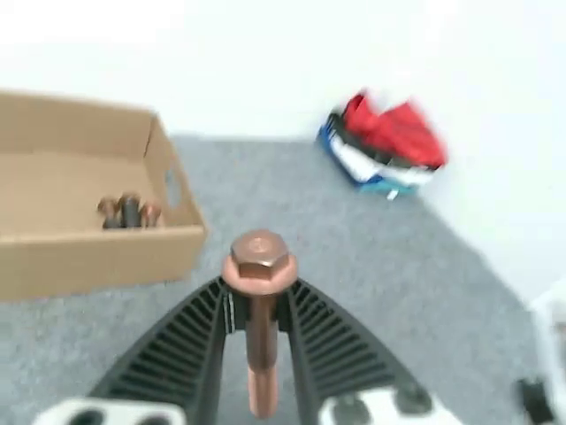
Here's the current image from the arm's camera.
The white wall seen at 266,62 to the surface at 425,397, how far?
As the crow flies, the white wall seen at 266,62 to the surface at 425,397 is 57.5 cm.
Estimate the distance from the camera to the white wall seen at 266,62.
The distance between the lens and the white wall seen at 266,62 is 59.0 cm.
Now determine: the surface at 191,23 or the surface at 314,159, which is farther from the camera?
Given the surface at 191,23 and the surface at 314,159, the farther one from the lens is the surface at 314,159.
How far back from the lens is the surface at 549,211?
In this image, the depth of the surface at 549,211 is roughly 61.5 cm.
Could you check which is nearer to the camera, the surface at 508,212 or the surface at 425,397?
Looking at the surface at 508,212 and the surface at 425,397, what sits nearer the lens is the surface at 425,397.
